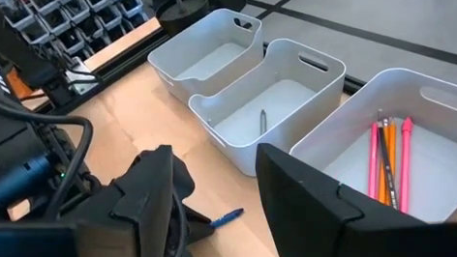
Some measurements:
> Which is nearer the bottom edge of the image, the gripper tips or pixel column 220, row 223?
Pixel column 220, row 223
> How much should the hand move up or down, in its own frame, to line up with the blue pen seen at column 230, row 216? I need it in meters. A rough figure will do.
Down by 0.22 meters
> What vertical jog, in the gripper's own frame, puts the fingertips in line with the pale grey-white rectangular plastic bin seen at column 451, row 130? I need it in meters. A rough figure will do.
Down by 0.10 meters
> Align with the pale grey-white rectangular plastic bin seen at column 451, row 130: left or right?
Right
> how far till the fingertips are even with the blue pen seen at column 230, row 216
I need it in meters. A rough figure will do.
0.23 meters
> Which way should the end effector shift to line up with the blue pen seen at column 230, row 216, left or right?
Right
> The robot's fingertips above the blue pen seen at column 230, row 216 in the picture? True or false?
True
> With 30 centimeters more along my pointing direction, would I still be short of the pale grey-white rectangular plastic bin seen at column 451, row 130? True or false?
False
